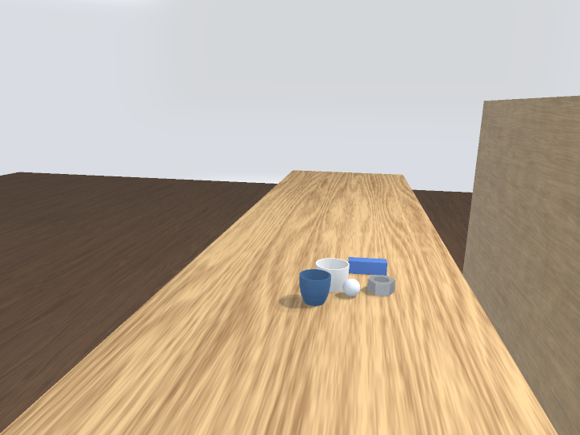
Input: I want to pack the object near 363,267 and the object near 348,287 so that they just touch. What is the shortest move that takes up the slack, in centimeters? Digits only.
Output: 8.1
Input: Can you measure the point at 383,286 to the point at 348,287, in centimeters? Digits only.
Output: 5.9
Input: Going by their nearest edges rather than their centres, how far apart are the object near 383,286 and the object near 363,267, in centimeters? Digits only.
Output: 5.0
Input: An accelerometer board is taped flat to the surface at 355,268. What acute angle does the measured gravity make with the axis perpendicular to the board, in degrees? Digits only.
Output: 90
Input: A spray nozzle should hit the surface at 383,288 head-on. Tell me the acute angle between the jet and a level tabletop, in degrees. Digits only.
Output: 1
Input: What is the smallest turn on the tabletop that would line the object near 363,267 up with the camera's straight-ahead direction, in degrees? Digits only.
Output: 83
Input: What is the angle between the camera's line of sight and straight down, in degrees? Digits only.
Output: 76
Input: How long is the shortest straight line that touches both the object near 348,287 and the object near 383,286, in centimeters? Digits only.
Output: 2.2
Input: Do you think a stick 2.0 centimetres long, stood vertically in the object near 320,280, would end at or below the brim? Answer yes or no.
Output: Yes.
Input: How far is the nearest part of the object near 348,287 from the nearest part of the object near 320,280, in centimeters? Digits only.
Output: 2.8
